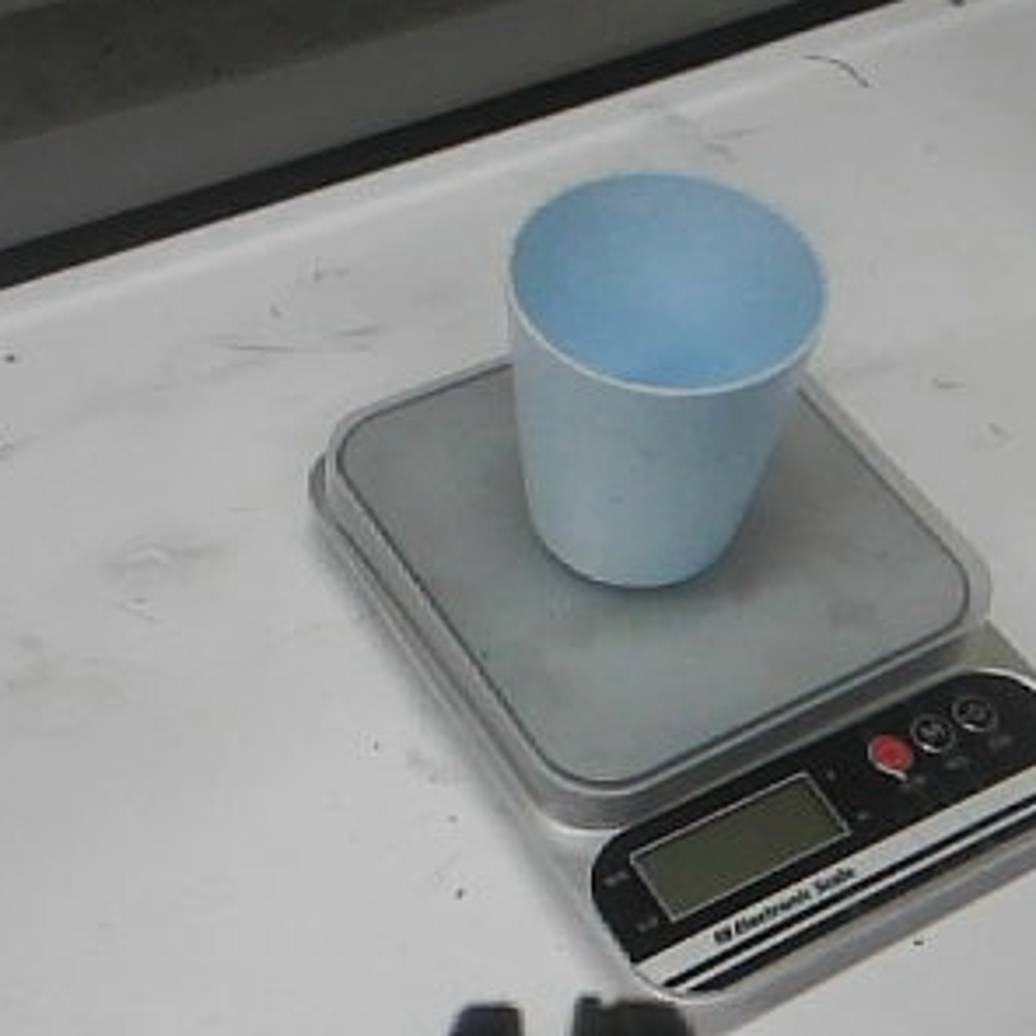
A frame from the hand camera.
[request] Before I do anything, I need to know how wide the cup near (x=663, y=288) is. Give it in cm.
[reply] 6.4
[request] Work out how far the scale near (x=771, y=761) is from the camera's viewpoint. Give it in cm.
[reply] 43.7
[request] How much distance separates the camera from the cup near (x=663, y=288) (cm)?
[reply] 43.3
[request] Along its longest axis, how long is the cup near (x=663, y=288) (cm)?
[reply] 9.8
